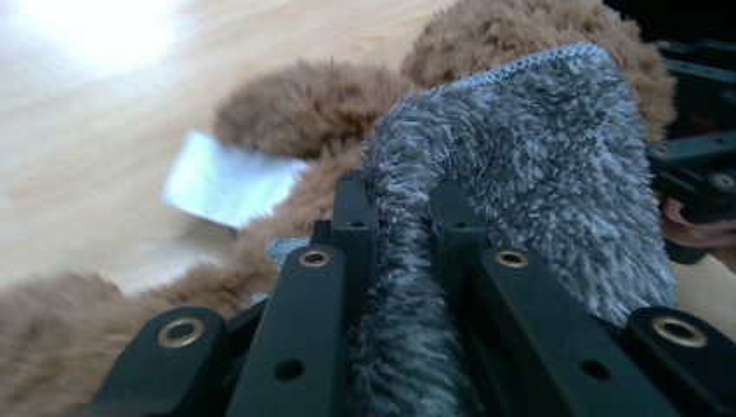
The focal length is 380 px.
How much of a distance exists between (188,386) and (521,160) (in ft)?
0.34

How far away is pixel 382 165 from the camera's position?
0.11 metres

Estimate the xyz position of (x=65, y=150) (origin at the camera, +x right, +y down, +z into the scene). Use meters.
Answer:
(-0.158, -0.031, 0.195)

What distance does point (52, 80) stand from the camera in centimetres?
21.0

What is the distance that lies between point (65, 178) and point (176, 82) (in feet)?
0.27

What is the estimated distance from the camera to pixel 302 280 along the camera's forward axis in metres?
0.07

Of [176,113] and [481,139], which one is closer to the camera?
[481,139]

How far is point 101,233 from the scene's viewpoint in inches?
7.15

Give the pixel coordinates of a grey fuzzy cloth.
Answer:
(528, 174)

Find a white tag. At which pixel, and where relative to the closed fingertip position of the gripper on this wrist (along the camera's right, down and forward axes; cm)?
(228, 186), offset (-8.3, -1.4, 8.6)

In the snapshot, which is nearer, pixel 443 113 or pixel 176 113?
pixel 443 113

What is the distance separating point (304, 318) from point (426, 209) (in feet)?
0.16

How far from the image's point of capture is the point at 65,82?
8.33 inches

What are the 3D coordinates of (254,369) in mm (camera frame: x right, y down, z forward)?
(-16, 22, 52)

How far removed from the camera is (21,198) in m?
0.18

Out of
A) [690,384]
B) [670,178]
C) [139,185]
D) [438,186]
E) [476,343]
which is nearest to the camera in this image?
[690,384]

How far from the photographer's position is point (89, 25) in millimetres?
233

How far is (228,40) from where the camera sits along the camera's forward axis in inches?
10.11

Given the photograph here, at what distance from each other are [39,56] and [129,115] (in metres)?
0.06
